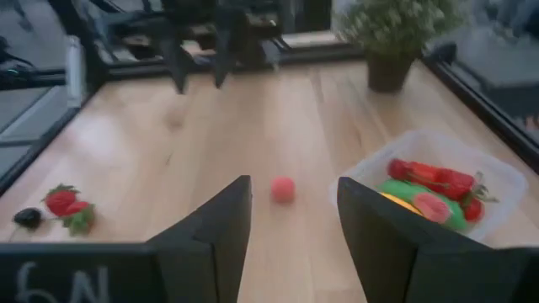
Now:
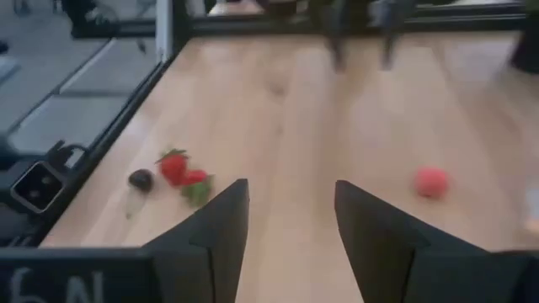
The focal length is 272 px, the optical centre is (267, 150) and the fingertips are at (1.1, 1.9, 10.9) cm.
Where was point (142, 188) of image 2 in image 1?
[29, 225]
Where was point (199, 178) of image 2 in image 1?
[77, 208]
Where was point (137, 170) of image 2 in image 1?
[23, 209]
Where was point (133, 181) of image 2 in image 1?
[18, 220]
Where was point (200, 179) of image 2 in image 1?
[78, 210]
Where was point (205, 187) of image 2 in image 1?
[82, 217]
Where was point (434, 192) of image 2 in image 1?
[282, 198]
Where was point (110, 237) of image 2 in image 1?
out of view
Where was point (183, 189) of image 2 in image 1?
[64, 221]
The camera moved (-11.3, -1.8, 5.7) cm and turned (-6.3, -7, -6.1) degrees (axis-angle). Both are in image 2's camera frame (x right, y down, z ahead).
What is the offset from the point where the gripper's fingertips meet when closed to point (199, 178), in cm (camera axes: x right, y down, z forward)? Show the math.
Match in image 1: (77, 208)
Lens distortion: small
Corrected for the turn = (77, 208) rotated by (6.3, 7, 6.1) degrees = (122, 157)
Parallax in x = 122 − 199 = -77 px
Pixels from centre = 122 − 267 = -145 px
Depth = (focal length × move right − pixels from centre × move ahead) / parallax = (272 × (-11.3) − (-145) × 5.7) / (-77) = (-3073.6 − (-826.5)) / (-77) = -2247.1 / (-77) = 29.2 cm
Right of the camera = (x − centre x) × depth / focal length = (199 − 267) × 29.2 / 272 = -7.3 cm
Down from the camera = (y − centre y) × depth / focal length = (178 − 150) × 29.2 / 272 = 3.0 cm
From the fingertips = (right, down, depth) − fingertips = (-7.3, 3.0, 29.2) − (1.1, 1.9, 10.9) = (-8.4, 1.1, 18.3) cm
Is that point where the fingertips would close? no
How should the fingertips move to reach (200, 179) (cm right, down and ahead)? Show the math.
Match in image 1: (78, 210)
Lens distortion: small
Corrected for the turn = (78, 210) rotated by (6.3, 7, 6.1) degrees = (122, 159)
Parallax in x = 122 − 200 = -78 px
Pixels from centre = 122 − 267 = -145 px
Depth = (focal length × move right − pixels from centre × move ahead) / parallax = (272 × (-11.3) − (-145) × 5.7) / (-78) = (-3073.6 − (-826.5)) / (-78) = -2247.1 / (-78) = 28.8 cm
Right of the camera = (x − centre x) × depth / focal length = (200 − 267) × 28.8 / 272 = -7.1 cm
Down from the camera = (y − centre y) × depth / focal length = (179 − 150) × 28.8 / 272 = 3.1 cm
From the fingertips = (right, down, depth) − fingertips = (-7.1, 3.1, 28.8) − (1.1, 1.9, 10.9) = (-8.2, 1.2, 17.9) cm
Is that point where the fingertips would close? no
